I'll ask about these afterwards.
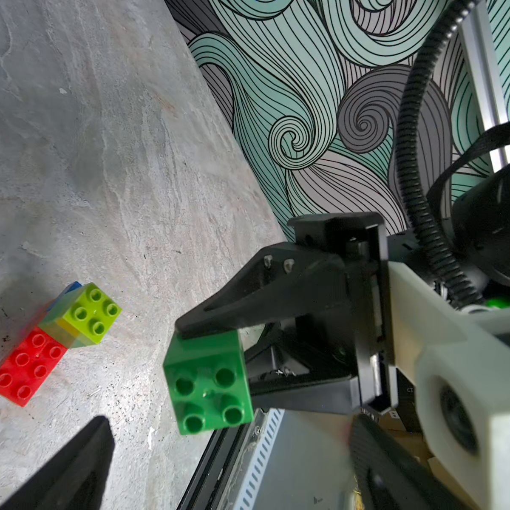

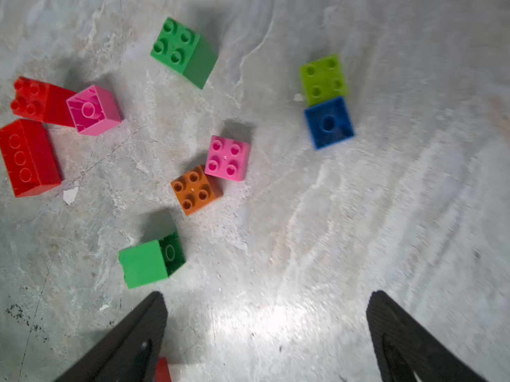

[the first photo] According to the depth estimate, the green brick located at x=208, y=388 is 5 in from the camera.
